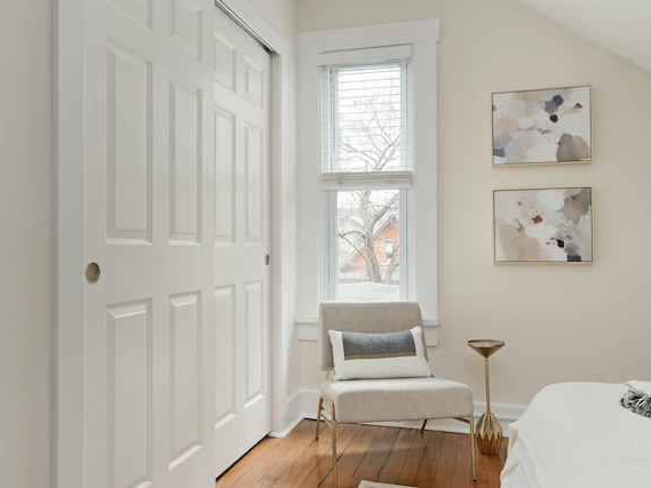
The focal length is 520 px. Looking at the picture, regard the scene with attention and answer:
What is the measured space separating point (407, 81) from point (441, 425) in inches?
83.5

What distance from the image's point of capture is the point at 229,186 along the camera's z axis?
2.58 meters

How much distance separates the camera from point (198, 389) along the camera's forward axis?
2176 mm

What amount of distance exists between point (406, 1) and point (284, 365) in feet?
7.73

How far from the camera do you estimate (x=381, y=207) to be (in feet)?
10.9

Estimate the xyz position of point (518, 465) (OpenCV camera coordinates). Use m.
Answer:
(0.59, 0.68, 1.60)

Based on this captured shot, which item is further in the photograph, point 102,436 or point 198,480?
point 198,480

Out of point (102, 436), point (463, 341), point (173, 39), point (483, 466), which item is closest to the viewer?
point (102, 436)

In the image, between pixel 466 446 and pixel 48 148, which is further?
pixel 466 446

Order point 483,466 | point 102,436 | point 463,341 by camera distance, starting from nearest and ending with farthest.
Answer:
point 102,436 → point 483,466 → point 463,341

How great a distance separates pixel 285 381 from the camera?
314 cm

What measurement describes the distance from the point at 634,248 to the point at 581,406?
1.64m

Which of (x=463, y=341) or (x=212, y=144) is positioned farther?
(x=463, y=341)

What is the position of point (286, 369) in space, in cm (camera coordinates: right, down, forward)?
(-23, 76, 316)

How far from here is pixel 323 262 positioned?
3405 mm

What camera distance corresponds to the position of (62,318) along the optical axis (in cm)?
143

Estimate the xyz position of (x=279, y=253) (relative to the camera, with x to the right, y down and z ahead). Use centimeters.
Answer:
(-27, 5, 312)

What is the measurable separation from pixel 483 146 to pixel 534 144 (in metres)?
0.29

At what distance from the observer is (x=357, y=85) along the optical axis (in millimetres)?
3372

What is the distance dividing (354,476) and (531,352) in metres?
1.29

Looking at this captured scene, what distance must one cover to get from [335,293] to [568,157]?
5.26 feet

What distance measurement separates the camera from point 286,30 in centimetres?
326

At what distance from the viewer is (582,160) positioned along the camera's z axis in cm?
292
